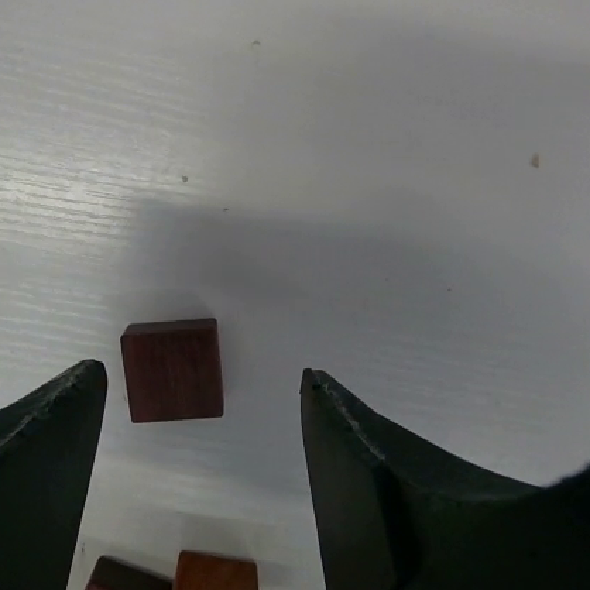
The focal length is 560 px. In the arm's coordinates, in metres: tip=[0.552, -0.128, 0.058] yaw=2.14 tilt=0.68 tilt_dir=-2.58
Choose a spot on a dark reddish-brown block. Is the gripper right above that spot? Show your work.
Dark reddish-brown block: at (172, 360)
Spot straight below the gripper: (201, 353)
Gap right in the picture: about -0.009 m
Gap up in the picture: about -0.003 m
Picture right, in the arm's axes = (cos(yaw), sin(yaw)) = (cos(2.14), sin(2.14)) = (-0.539, 0.842)
Picture up, in the arm's axes = (-sin(yaw), cos(yaw)) = (-0.842, -0.539)
Move = gap right * picture right + gap up * picture up = -0.009 * (-0.539, 0.842) + (-0.003) * (-0.842, -0.539) = (0.007, -0.006) m
Target = tip + move = (0.552, -0.128) + (0.007, -0.006) = (0.559, -0.134) m
Length of the move = sqrt(0.007^2 + (-0.006)^2) = 0.009 m
Lined up (within 0.02 m)? 0.009 < 0.02, so yes
